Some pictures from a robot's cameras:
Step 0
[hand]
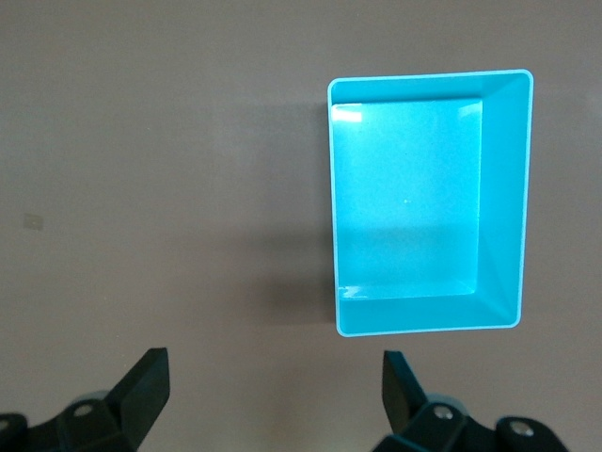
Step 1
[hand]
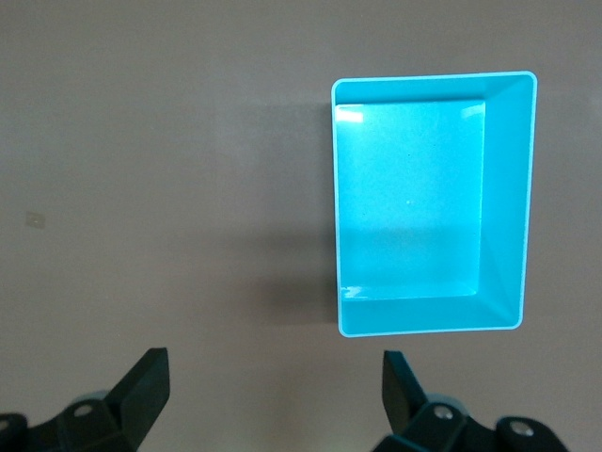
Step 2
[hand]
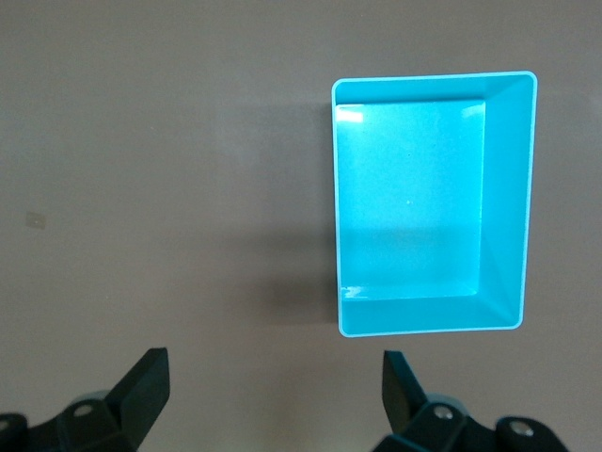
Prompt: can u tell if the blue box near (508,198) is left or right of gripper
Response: Right

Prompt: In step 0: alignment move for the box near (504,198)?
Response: Right 11.2 inches, then up 2.4 inches

